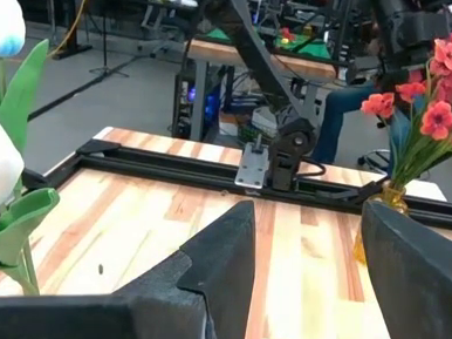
Cutting the print down the middle and keeping only the left piece, would you still have most of the red-orange artificial flower at (438, 120)?
(1) no
(2) yes
(1) no

Suppose someone pokes the red-orange artificial flower at (438, 120) so it slides left in the picture; does it go away from the centre or toward the centre of the frame?
(1) away from the centre
(2) toward the centre
(2) toward the centre

